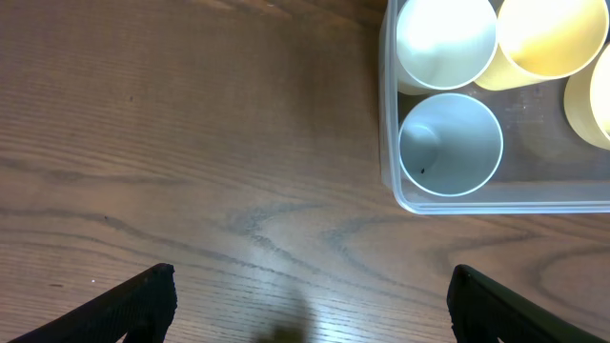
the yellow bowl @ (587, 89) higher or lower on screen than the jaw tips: Higher.
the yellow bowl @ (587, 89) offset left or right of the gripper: Right by 9.6 inches.
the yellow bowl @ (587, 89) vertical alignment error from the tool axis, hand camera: Up by 0.8 inches.
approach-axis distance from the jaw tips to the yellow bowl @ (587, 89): 7.9 inches.
